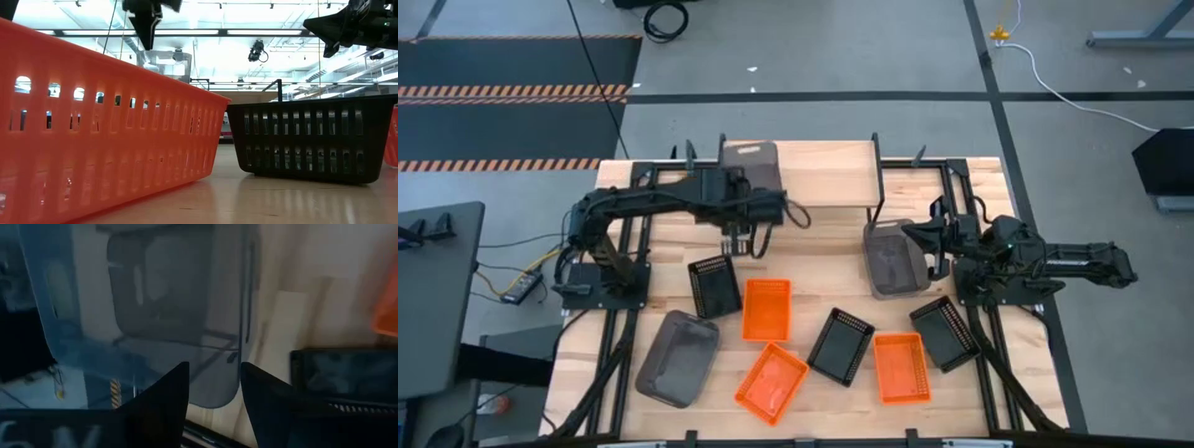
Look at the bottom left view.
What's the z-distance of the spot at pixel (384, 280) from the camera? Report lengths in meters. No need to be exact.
0.24 meters

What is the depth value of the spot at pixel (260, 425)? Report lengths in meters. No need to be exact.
0.08 meters

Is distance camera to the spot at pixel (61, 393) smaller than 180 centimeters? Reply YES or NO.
NO

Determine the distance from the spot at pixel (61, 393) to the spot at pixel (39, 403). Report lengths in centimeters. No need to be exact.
75 centimeters

